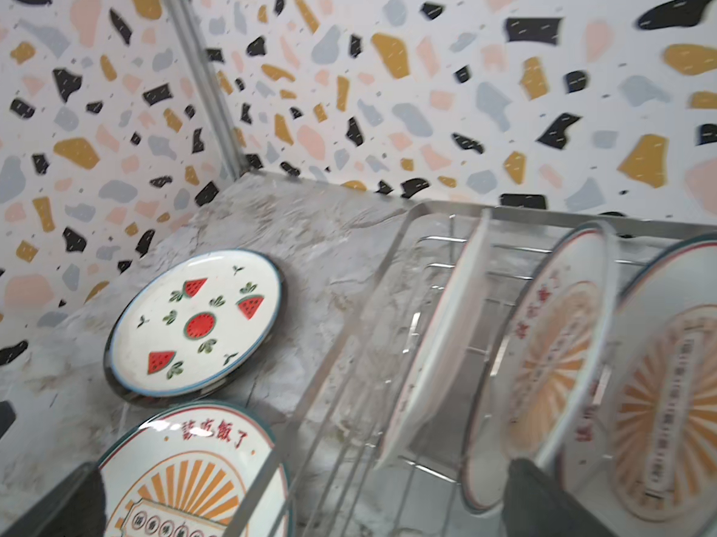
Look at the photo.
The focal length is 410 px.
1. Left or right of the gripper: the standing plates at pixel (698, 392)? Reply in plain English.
It's right for the standing plates at pixel (698, 392).
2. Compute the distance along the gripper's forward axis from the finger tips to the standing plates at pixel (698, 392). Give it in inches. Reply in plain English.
Approximately 3.4 inches.
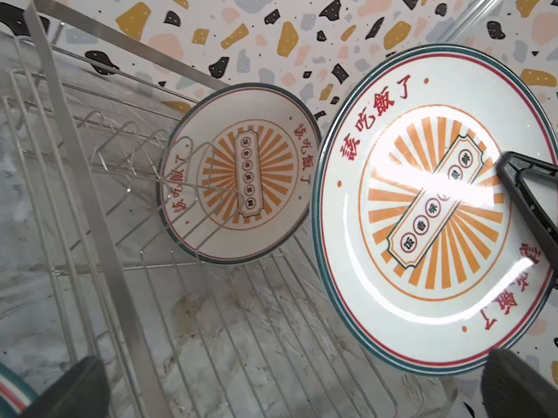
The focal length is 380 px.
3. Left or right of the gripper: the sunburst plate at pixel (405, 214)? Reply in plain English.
It's right for the sunburst plate at pixel (405, 214).
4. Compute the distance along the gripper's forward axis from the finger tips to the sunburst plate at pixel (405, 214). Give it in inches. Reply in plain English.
Approximately 5.3 inches.
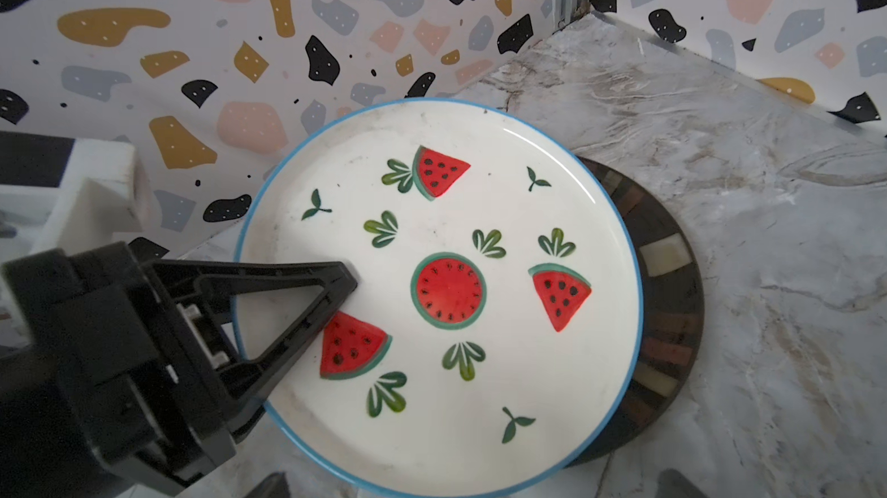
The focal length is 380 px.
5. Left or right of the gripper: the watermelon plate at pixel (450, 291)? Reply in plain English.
It's left for the watermelon plate at pixel (450, 291).
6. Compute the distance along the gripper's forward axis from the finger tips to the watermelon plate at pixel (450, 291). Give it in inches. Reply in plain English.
Approximately 4.7 inches.
